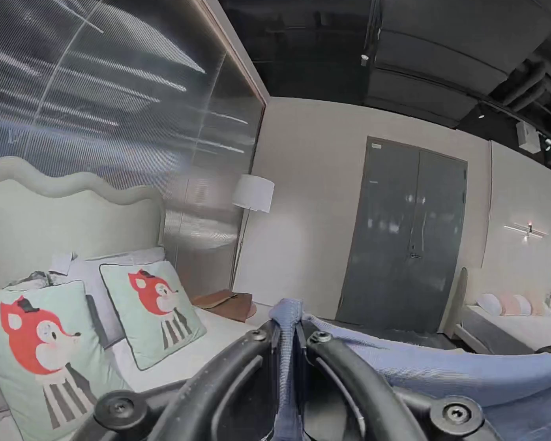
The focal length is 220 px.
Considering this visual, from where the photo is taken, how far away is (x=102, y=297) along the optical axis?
673mm

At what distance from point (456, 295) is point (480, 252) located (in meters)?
0.675

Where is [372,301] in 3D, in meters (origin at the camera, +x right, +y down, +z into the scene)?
(1.167, 0.979, 2.436)

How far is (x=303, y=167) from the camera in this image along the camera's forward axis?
2.688 meters

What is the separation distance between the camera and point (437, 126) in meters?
2.294

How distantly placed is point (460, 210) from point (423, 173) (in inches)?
27.68

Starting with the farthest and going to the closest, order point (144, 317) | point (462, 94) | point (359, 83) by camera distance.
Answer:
point (359, 83) → point (462, 94) → point (144, 317)

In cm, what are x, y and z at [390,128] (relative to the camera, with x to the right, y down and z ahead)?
(144.6, -119.5, 245.2)

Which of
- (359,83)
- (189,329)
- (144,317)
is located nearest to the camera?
(144,317)

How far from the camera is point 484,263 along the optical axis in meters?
2.056

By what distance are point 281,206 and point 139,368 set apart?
2313 mm

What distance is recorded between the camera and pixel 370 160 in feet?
8.220

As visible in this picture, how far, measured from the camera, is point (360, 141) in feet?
8.341

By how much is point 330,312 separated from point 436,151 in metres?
2.487

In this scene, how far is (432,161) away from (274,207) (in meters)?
2.114

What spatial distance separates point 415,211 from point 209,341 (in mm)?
2549

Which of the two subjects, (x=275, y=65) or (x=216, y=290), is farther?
(x=275, y=65)

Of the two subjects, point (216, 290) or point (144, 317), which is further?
point (216, 290)

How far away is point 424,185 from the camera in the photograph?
7.660 feet

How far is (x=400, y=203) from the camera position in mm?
2406

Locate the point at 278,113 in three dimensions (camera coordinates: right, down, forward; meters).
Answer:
(0.017, -1.431, 2.801)

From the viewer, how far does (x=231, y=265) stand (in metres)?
2.597
